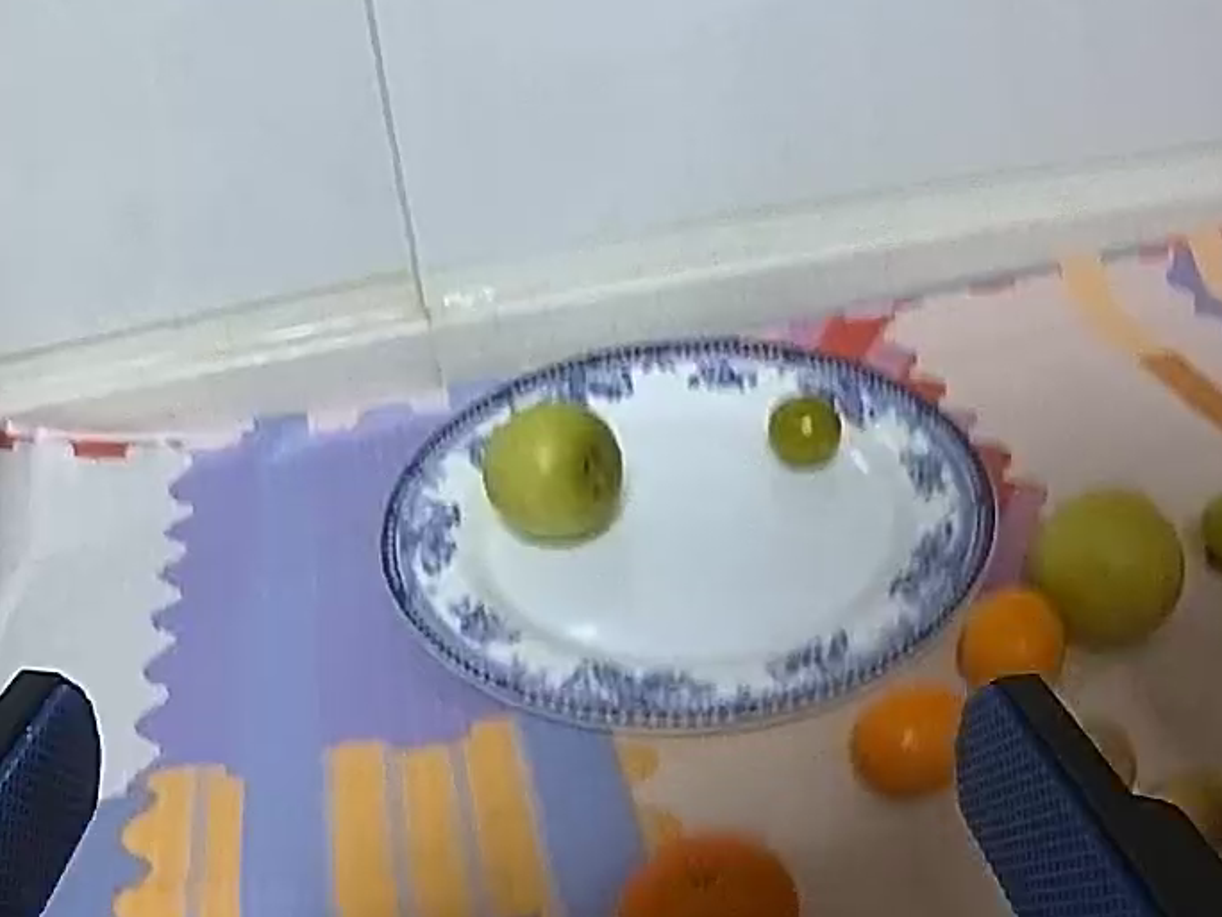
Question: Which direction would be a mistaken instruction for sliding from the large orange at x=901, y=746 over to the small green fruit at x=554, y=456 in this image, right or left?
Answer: Right.

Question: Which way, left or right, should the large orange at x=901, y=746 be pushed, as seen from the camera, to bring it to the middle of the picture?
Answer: Left.

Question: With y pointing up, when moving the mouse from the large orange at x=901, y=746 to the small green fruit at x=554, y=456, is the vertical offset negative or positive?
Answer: Positive.

